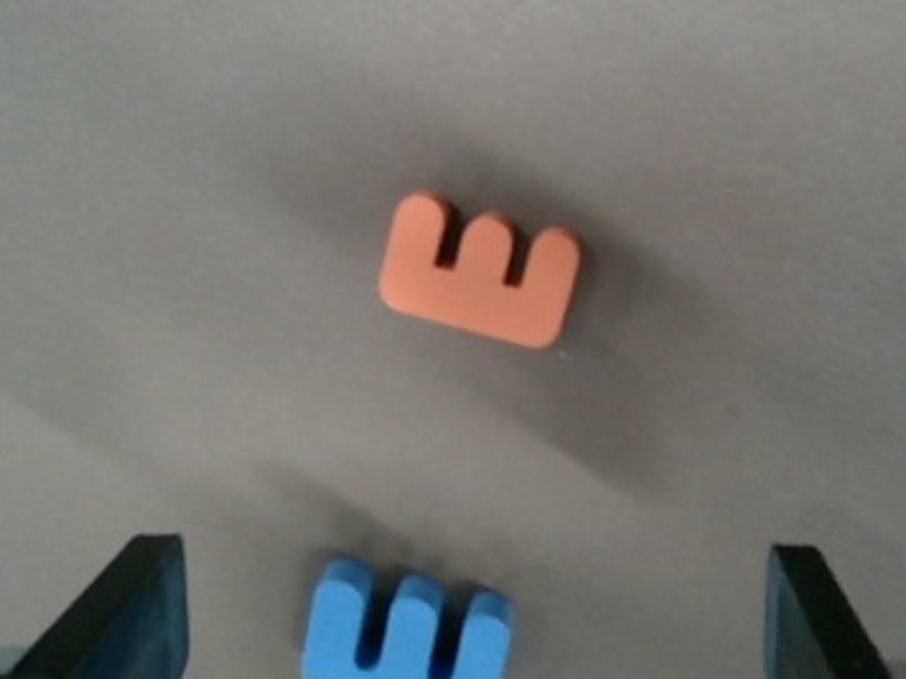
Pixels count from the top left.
> Shift needed to aim at the small blue foam letter, excluding any forward motion?
Options: 2 cm to the left; 2 cm up | 2 cm to the left; 2 cm down
2 cm to the left; 2 cm down
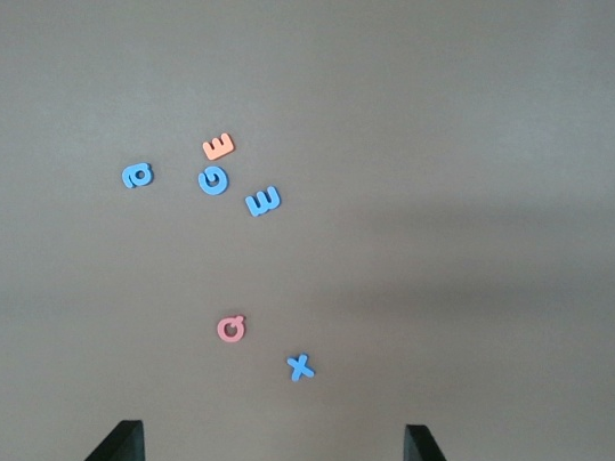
> Shift needed to aim at the blue letter at 259,204, excluding any forward motion?
Options: 4 cm to the left; 12 cm down | 4 cm to the right; 12 cm down | 4 cm to the right; 12 cm up | 4 cm to the left; 12 cm up
4 cm to the left; 12 cm up
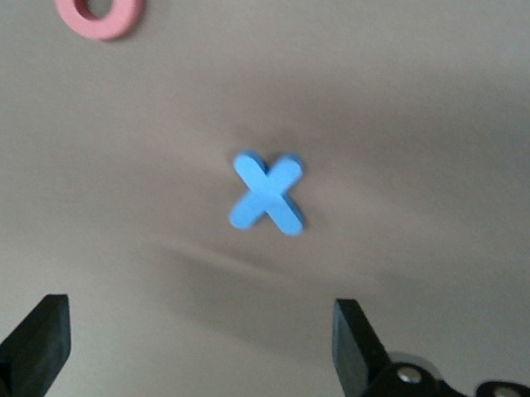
> Shift needed to aim at the small blue foam letter, excluding any forward motion?
Options: 2 cm to the right; 4 cm up | 2 cm to the left; 4 cm up | 2 cm to the left; 4 cm down | 2 cm to the right; 4 cm down
2 cm to the right; 4 cm up
